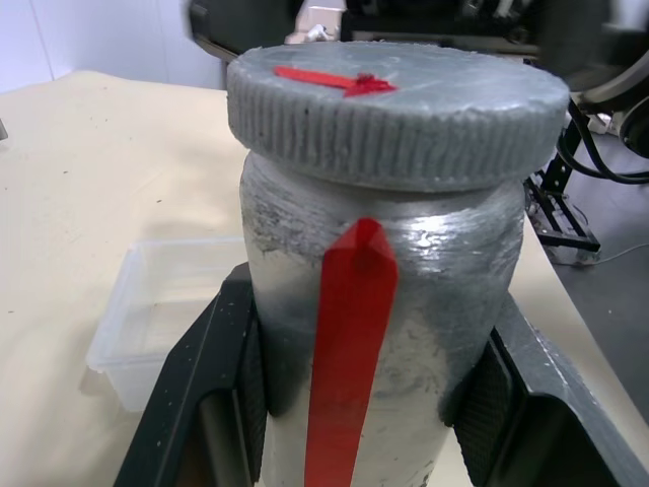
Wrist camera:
Point (x=60, y=450) — depth (metres)? Digits only. 0.195
Which object lies further away from the lens, point (x=111, y=406) or point (x=293, y=254)? point (x=111, y=406)
From where this photo was taken, how far away is point (x=201, y=324) (metres)? Digits only. 0.068
Depth ordering question: point (x=469, y=370) in front of point (x=4, y=148) relative to the camera? Write 1 for yes and 0 for no. 1
Estimate how far from the lens point (x=503, y=294) is. Use metres. Digits only. 0.064
Find the real distance, not the image one, between point (x=503, y=294) and point (x=111, y=406). Use metres. Digits only. 0.223
Length of the straight line joining point (x=469, y=370) and point (x=201, y=324) (metres)? Digits only. 0.046
